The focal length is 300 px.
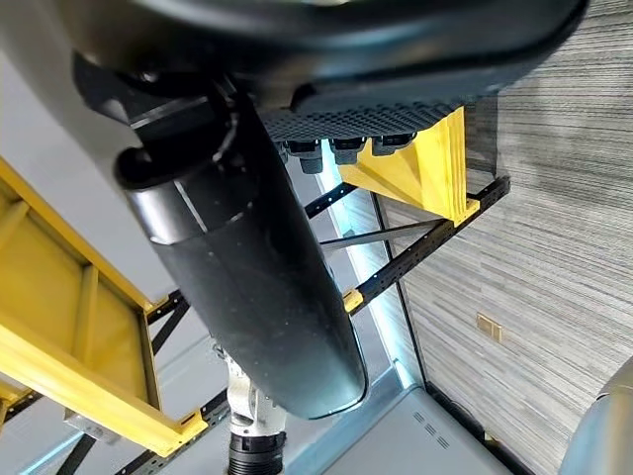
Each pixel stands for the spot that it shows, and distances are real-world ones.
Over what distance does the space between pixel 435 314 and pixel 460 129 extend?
101.1cm

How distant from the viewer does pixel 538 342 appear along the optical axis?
1003mm

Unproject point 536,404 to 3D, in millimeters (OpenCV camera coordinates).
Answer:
(867, 623, 1178)

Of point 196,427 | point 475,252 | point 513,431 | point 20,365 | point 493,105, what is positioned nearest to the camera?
point 20,365

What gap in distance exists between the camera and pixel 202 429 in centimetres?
57.6

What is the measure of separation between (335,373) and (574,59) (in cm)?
78.1

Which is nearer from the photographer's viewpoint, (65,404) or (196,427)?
(65,404)

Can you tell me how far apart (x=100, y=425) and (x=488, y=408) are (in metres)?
1.649

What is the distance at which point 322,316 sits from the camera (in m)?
0.073

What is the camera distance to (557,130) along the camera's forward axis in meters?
0.647

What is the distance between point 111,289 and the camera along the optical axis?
79.7 centimetres

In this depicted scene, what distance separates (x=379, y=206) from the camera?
4.224 feet

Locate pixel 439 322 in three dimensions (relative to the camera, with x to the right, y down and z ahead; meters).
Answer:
(0.597, 0.367, 1.447)

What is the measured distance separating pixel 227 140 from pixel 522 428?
180.5cm

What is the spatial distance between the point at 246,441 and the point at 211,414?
26.9 cm

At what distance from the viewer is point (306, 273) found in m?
0.066

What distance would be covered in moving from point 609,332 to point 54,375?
3.898 feet

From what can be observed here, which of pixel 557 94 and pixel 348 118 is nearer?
pixel 348 118

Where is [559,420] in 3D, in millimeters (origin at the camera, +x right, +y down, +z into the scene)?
(910, 652, 1116)

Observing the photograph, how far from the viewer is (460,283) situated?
3.845 feet

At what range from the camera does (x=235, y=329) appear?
67mm

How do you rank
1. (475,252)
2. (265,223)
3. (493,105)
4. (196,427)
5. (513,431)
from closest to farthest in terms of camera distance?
1. (265,223)
2. (196,427)
3. (493,105)
4. (475,252)
5. (513,431)
